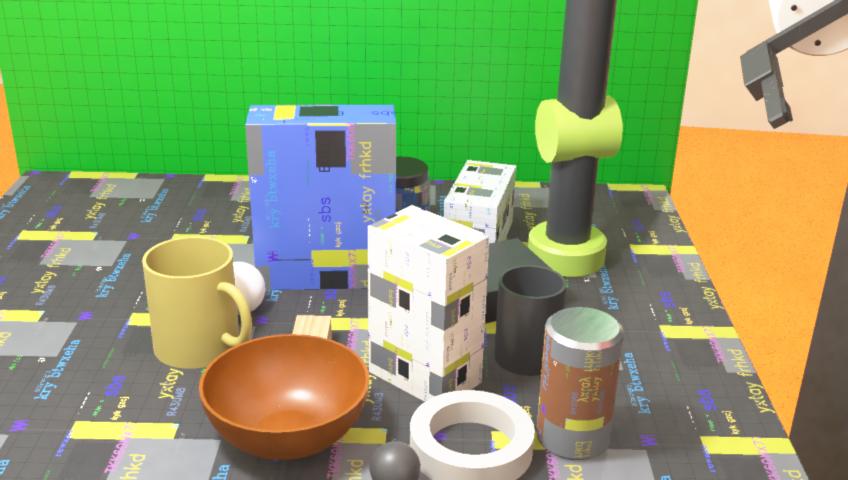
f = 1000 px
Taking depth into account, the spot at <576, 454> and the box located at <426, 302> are 18.7 centimeters apart.
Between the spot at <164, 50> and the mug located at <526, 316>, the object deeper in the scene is the spot at <164, 50>.
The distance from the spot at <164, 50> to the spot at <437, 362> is 66.7 centimeters.
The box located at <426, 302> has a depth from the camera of 90.2 centimeters.
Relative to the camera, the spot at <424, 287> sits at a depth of 89.7 centimeters.
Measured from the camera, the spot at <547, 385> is 86.2 centimeters away.
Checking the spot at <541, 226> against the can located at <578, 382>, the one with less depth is the can located at <578, 382>.
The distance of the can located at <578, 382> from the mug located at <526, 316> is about 13.7 centimeters.
